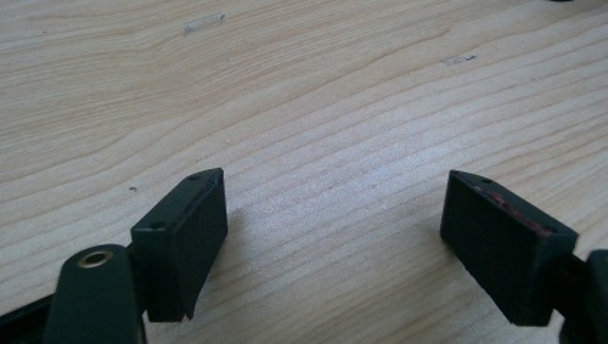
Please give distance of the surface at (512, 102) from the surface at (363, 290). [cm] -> ~10.4 cm
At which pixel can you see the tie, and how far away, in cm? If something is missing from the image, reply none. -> none
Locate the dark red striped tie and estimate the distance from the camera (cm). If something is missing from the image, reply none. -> none
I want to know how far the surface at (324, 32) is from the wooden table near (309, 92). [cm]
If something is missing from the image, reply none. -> ~4.0 cm
